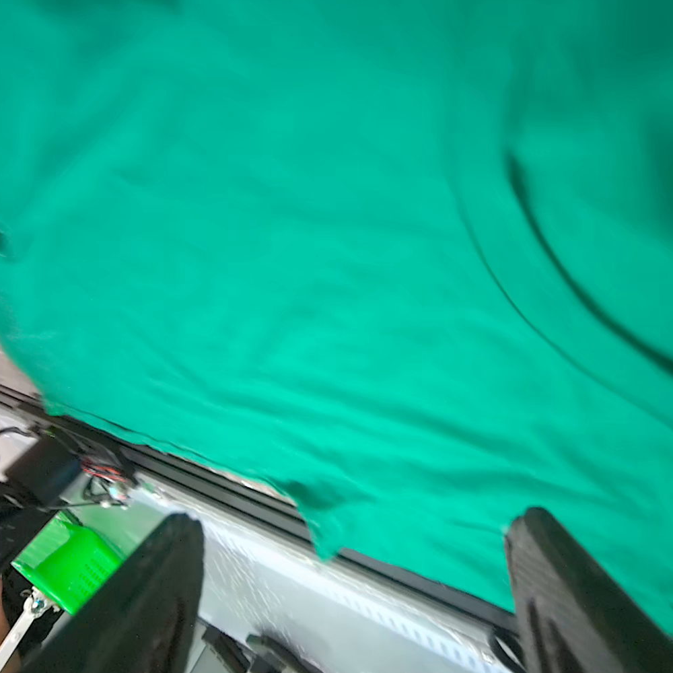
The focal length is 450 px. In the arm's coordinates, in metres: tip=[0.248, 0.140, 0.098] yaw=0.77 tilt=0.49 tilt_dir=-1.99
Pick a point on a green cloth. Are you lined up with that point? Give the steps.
Green cloth: at (319, 153)
Spot straight below the gripper: (471, 287)
Error right in the picture ≈ -0.059 m
Error up in the picture ≈ 0.036 m
Picture right, in the arm's axes = (cos(yaw), sin(yaw)) = (cos(0.77), sin(0.77)) = (0.718, 0.696)
Picture up, in the arm's axes = (-sin(yaw), cos(yaw)) = (-0.696, 0.718)
Move = error right · picture right + error up · picture up = -0.059 · (0.718, 0.696) + 0.036 · (-0.696, 0.718) = (-0.067, -0.015) m
New position = tip + move = (0.248, 0.140) + (-0.067, -0.015) = (0.181, 0.125) m
Length of the move = √((-0.067)² + (-0.015)²) = 0.069 m
Lined up (within 0.02 m)? 0.069 ≥ 0.02, so no
